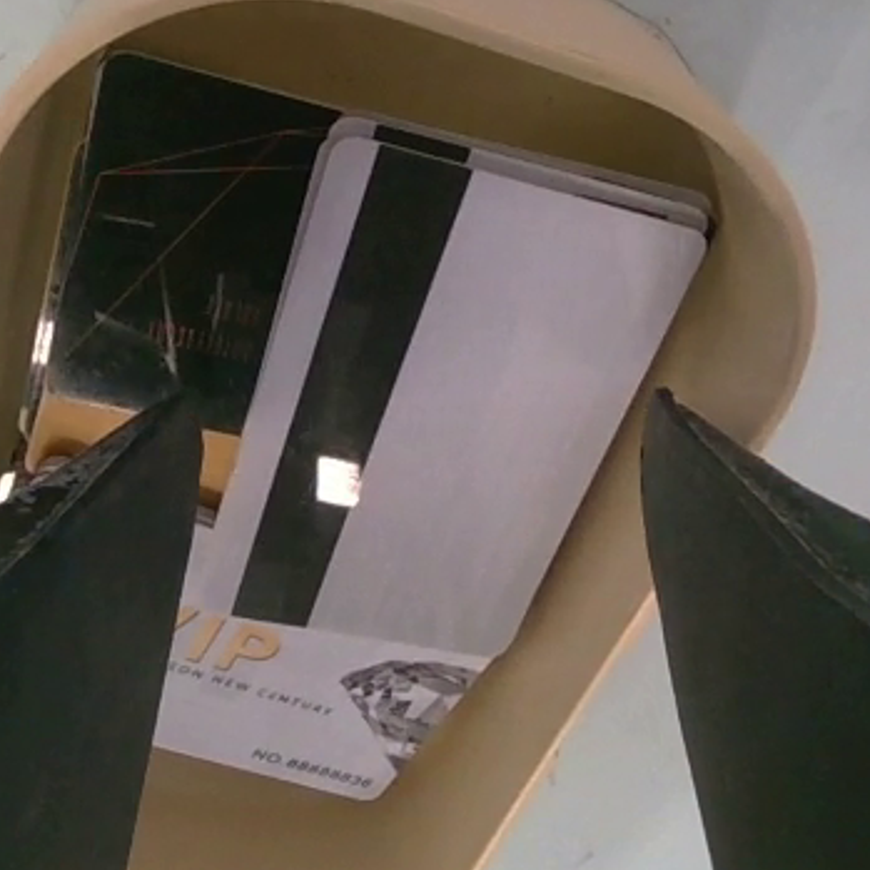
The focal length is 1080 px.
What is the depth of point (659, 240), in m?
0.145
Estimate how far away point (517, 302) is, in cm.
14.9
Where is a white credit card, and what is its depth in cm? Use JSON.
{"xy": [487, 287], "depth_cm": 14.7}
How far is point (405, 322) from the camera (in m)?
0.150
